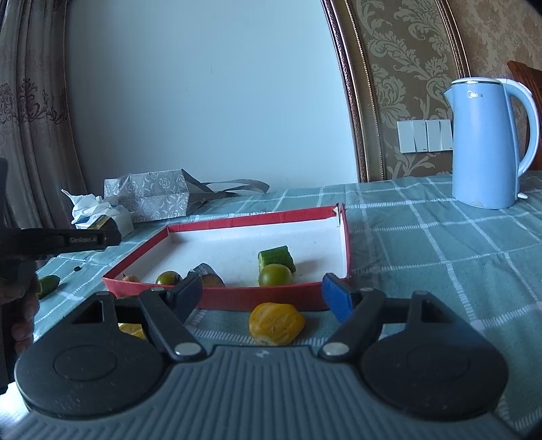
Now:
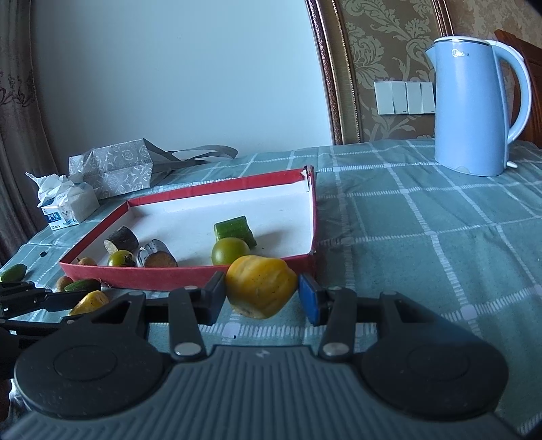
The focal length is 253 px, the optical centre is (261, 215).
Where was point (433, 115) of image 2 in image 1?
[451, 152]
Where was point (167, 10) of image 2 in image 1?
[202, 44]
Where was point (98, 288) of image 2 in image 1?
hidden
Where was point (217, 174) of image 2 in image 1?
[251, 207]
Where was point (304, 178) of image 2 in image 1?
[335, 215]
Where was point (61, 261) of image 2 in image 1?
[104, 276]
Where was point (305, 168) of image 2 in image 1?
[337, 205]
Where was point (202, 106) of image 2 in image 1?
[234, 141]
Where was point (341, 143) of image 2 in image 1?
[366, 180]
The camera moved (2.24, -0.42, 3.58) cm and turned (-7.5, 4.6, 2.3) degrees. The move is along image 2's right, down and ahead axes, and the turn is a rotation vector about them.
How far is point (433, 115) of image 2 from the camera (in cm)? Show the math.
Same point in image 1: (451, 152)
Lens distortion: too large to triangulate
Depth by eye ~ 52.2 cm
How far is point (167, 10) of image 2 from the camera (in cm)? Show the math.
Same point in image 1: (202, 44)
Lens distortion: too large to triangulate
Depth by eye ~ 57.1 cm
